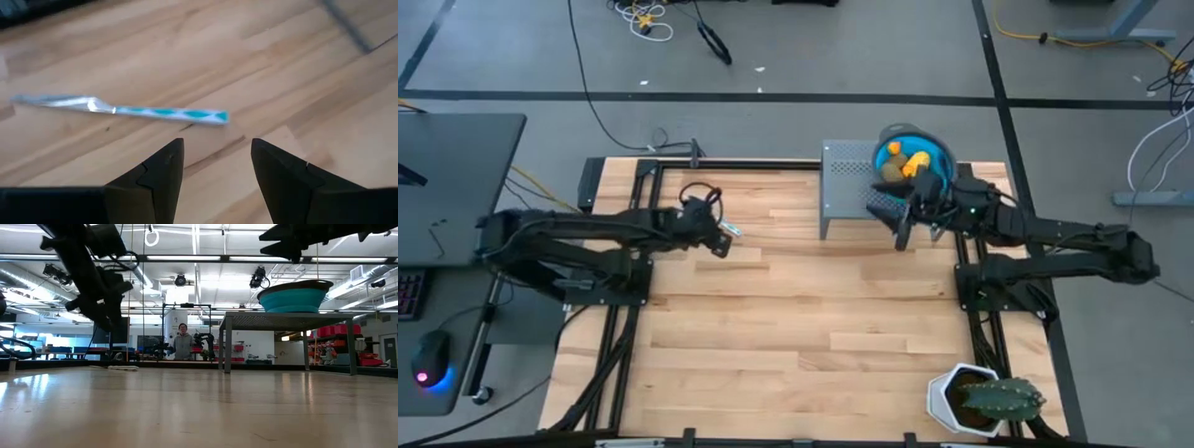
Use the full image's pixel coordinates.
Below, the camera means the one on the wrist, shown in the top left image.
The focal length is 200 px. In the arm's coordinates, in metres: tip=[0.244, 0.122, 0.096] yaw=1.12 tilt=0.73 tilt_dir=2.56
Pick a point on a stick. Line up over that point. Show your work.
Stick: pixel (118, 110)
Going straight down, the gripper lands at: (199, 169)
Error right in the image ≈ -0.086 m
Error up in the image ≈ 0.058 m
Image right, in the arm's axes = (cos(yaw), sin(yaw)) = (cos(1.12), sin(1.12)) = (0.436, 0.900)
Image up, in the arm's axes = (-sin(yaw), cos(yaw)) = (-0.900, 0.436)
Move = error right × image right + error up × image up = -0.086 × (0.436, 0.900) + 0.058 × (-0.900, 0.436) = (-0.090, -0.052) m
Target = tip + move = (0.244, 0.122) + (-0.090, -0.052) = (0.154, 0.070) m
Length of the move = √((-0.090)² + (-0.052)²) = 0.104 m
Lined up to begin with (within 0.02 m)? 0.104 ≥ 0.02, so no
